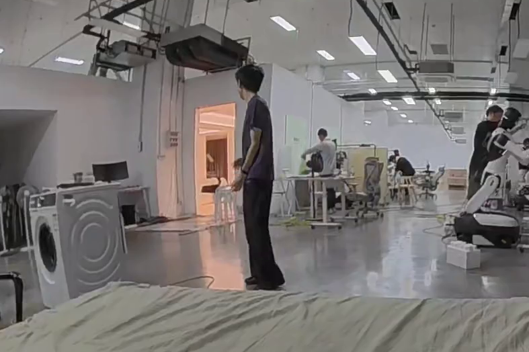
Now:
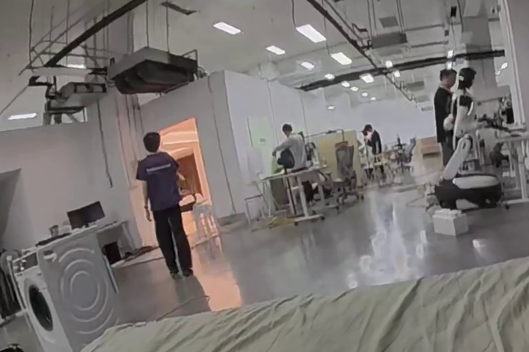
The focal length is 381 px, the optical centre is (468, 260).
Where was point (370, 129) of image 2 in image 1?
[397, 154]
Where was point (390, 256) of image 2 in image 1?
[398, 277]
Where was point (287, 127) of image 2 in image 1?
[322, 132]
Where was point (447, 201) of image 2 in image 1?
[464, 234]
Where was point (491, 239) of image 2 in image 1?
[500, 278]
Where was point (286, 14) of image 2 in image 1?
[342, 22]
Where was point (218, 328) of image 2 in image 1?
[220, 306]
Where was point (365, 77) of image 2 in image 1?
[407, 99]
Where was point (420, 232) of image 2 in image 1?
[431, 260]
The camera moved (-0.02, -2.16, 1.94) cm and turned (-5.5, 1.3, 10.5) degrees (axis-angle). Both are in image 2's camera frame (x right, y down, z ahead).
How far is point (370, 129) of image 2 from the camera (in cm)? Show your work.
Match in image 1: (397, 154)
Lens distortion: too large to triangulate
Depth by eye ≈ 664.9 cm
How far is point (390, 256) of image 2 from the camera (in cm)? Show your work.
Match in image 1: (398, 277)
Lens distortion: small
Without the rotation = (398, 277) rotated by (5.5, -1.3, -10.5) degrees = (390, 254)
Disparity in y = 254 - 256 = -2 px, too small to triangulate
Depth by eye ≈ 305.4 cm
